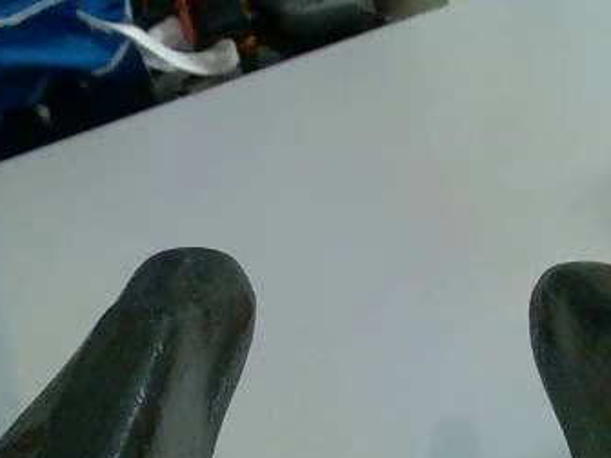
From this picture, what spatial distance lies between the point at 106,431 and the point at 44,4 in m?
0.675

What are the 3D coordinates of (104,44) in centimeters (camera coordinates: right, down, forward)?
(-19.1, -17.6, 71.0)

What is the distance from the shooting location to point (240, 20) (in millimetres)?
802

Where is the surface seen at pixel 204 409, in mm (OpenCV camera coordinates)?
(-11, 21, 85)

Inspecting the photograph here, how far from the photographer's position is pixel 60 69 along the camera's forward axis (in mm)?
673

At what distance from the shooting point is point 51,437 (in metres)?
0.064

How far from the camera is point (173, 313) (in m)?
0.079

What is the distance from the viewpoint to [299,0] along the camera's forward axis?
0.814m

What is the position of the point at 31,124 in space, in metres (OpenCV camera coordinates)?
(-0.255, -0.098, 0.698)

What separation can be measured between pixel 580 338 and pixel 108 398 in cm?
5.4

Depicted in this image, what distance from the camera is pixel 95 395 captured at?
0.067 metres

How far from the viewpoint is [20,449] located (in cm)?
6.4

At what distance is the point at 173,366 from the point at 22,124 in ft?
2.232

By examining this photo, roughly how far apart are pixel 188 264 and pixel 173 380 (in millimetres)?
24

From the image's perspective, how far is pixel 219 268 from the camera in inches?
3.71

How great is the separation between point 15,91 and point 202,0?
22.4 cm

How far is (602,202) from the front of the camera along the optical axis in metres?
0.372

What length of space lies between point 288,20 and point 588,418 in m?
0.752
